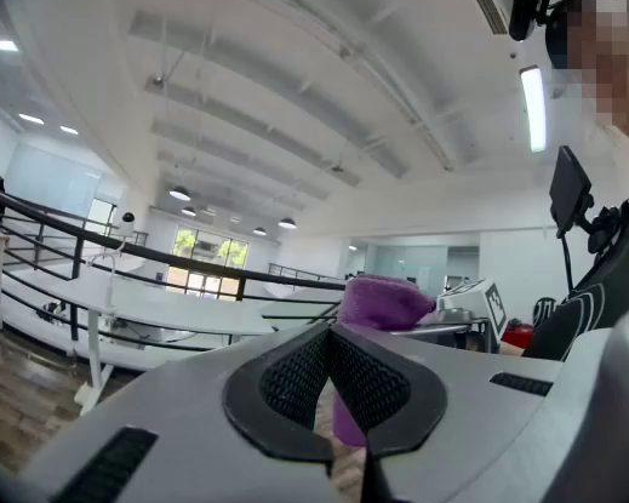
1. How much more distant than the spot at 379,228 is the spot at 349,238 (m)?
1.13
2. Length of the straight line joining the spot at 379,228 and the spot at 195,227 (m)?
7.49
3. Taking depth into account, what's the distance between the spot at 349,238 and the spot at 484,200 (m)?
3.75
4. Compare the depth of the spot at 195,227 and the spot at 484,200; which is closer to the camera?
spot at 484,200
